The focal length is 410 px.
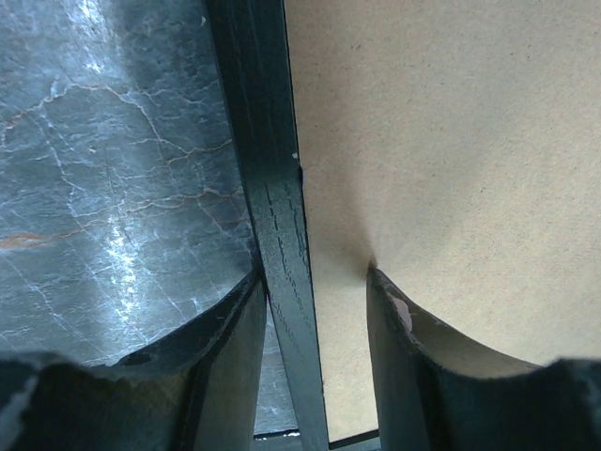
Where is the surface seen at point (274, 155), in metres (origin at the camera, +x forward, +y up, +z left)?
(0.107, 0.018, 0.007)

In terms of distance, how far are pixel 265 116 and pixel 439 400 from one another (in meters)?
0.073

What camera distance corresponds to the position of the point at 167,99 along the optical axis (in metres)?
0.101

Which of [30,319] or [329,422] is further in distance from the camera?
[329,422]

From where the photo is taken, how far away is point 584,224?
154 millimetres

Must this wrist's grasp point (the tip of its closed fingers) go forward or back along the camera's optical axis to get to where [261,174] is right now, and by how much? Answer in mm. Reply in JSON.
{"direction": "back", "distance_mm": 39}

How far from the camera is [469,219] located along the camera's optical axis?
0.139 meters

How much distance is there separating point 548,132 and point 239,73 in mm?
94

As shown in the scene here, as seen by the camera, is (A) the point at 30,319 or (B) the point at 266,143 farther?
(A) the point at 30,319

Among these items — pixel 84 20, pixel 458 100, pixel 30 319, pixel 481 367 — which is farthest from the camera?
pixel 30 319

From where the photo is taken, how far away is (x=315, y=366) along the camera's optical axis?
184 millimetres

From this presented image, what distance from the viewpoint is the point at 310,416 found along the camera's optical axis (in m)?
0.222

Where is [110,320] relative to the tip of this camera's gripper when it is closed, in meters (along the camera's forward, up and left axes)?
(0.002, -0.016, 0.075)

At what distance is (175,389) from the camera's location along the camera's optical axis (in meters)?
0.053

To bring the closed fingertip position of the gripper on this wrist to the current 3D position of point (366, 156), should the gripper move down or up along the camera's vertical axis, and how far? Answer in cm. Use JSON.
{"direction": "up", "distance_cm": 3.9}

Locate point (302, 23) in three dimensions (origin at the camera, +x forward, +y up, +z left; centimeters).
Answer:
(8.9, 4.4, -0.1)

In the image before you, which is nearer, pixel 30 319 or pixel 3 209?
pixel 3 209

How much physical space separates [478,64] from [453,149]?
0.025 metres

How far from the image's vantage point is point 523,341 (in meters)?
0.211

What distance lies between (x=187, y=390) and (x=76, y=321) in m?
0.111

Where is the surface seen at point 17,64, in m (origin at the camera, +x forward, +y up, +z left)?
(0.090, 0.035, 0.061)

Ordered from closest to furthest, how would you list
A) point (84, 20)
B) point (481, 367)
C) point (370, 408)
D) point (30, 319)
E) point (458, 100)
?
point (481, 367) → point (84, 20) → point (458, 100) → point (30, 319) → point (370, 408)

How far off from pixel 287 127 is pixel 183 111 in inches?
1.05

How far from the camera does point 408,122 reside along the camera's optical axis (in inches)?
4.30

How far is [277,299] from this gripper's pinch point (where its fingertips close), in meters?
0.016

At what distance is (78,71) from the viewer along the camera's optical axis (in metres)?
0.093

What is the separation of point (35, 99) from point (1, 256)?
0.054 meters
